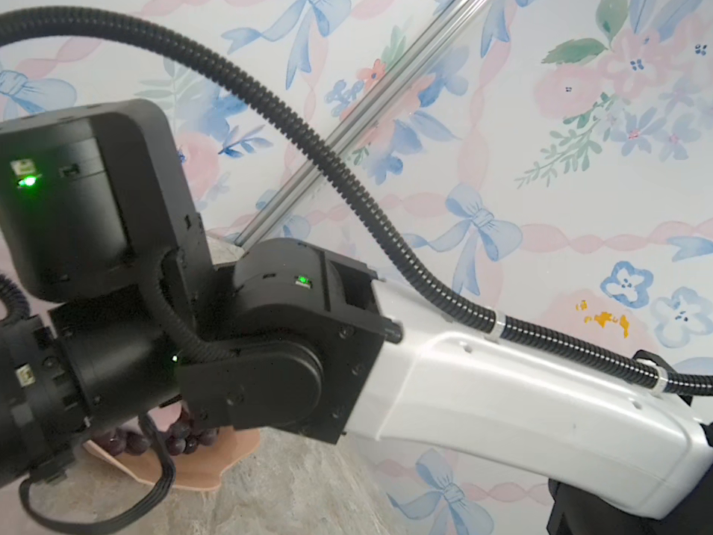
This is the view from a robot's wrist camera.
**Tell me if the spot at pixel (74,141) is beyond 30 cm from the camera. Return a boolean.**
False

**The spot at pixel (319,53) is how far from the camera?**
79.1 cm

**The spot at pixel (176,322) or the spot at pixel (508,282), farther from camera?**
The spot at pixel (508,282)

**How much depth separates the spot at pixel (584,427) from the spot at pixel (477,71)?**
64.5 cm

